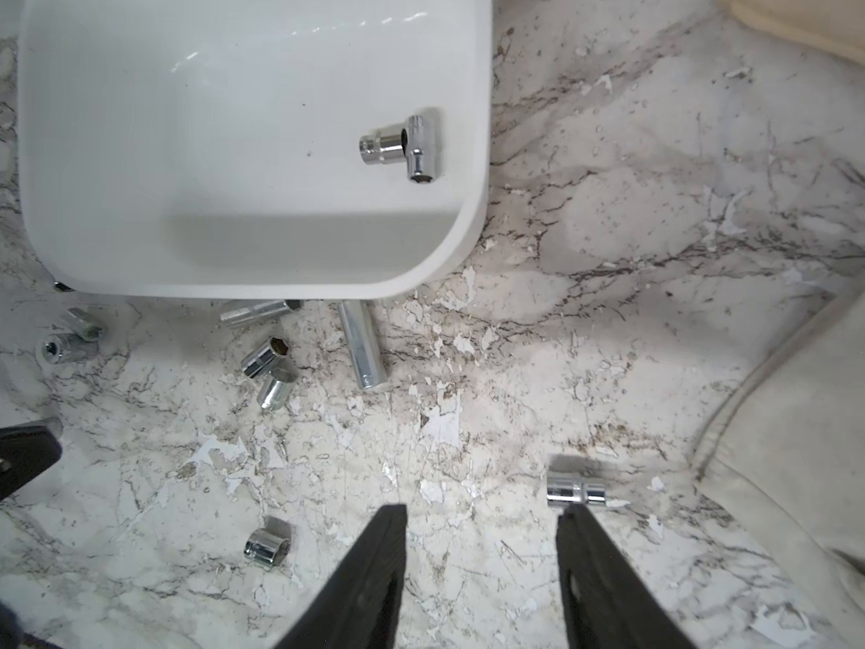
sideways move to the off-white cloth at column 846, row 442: right: 16.9 cm
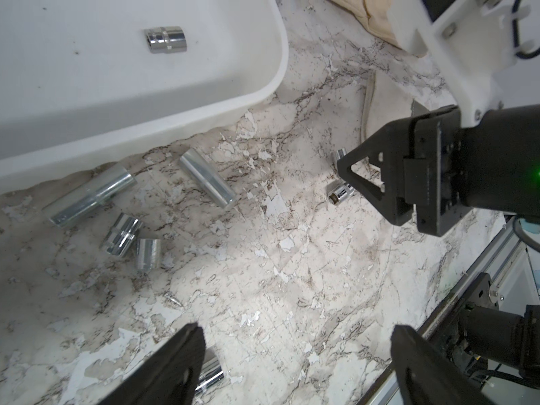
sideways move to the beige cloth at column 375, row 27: right: 11.0 cm
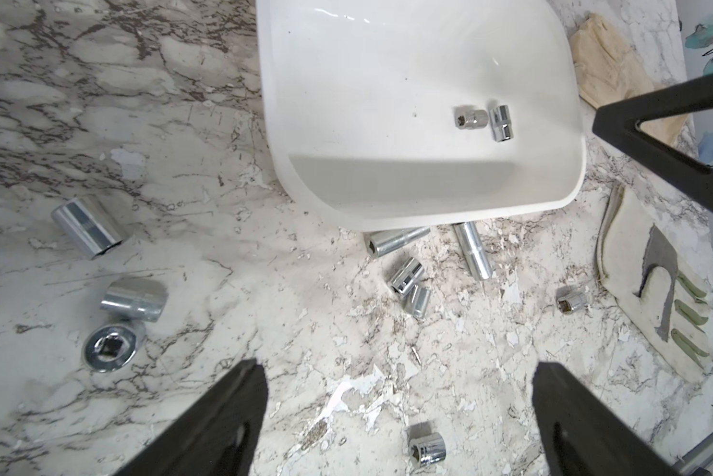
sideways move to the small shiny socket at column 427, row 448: right: 2.0 cm
